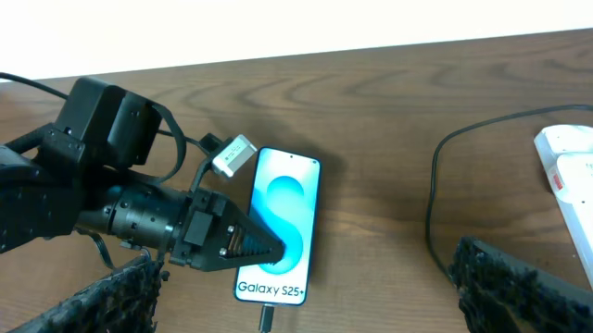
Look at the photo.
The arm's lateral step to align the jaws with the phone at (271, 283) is 2.4 centimetres to the left.
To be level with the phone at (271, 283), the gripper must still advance 15.3 centimetres.
